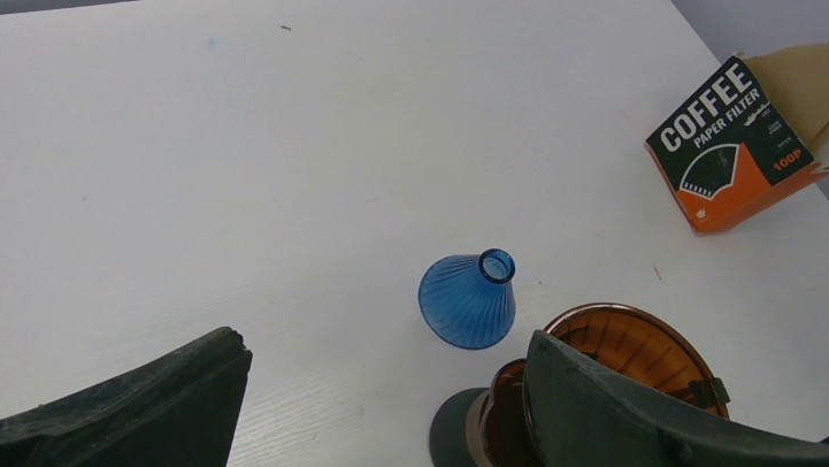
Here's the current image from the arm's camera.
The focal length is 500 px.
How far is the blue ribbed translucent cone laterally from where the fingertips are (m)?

0.062 m to the right

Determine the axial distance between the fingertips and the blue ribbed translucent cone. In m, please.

0.173 m

